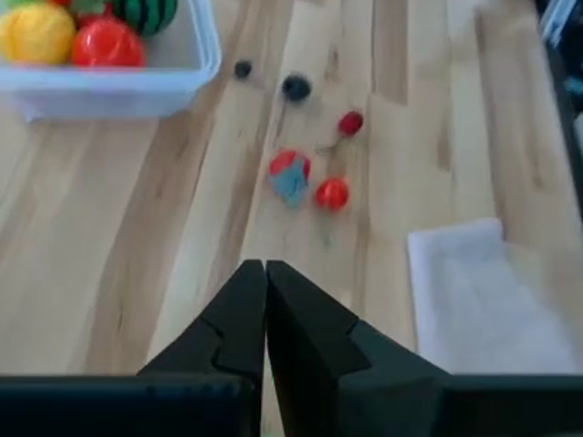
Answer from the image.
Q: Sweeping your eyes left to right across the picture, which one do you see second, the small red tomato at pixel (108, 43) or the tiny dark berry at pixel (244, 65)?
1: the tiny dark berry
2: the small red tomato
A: 1: the tiny dark berry
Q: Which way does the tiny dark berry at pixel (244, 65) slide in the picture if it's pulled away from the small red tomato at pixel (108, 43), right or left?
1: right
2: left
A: 1: right
